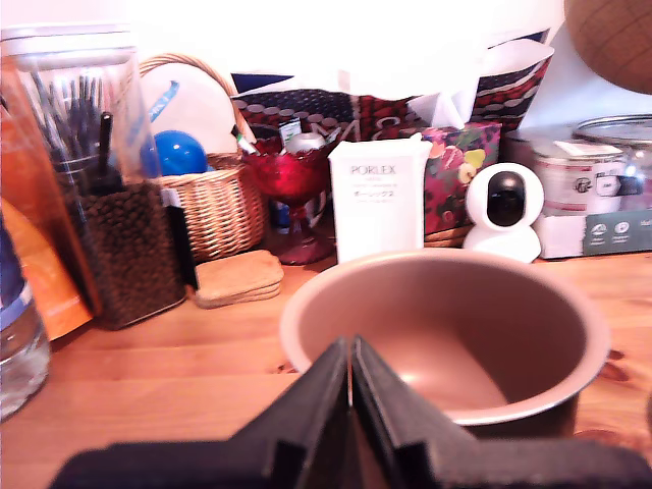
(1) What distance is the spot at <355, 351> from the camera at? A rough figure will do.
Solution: 12 centimetres.
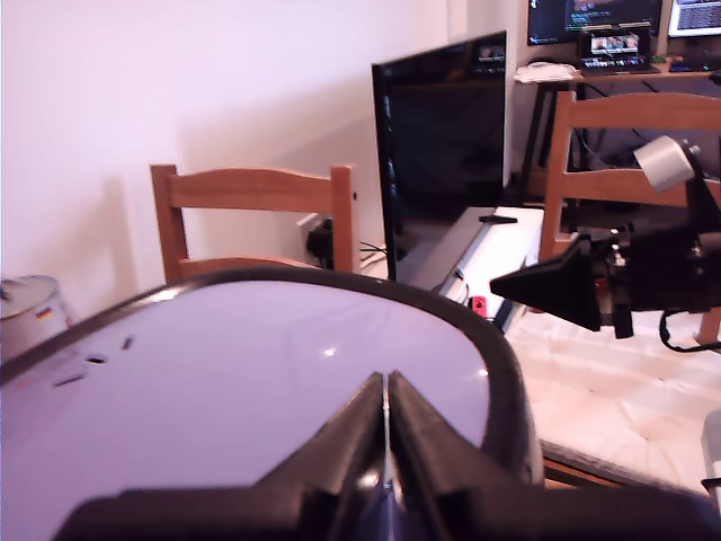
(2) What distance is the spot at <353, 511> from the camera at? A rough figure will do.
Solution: 8 centimetres.
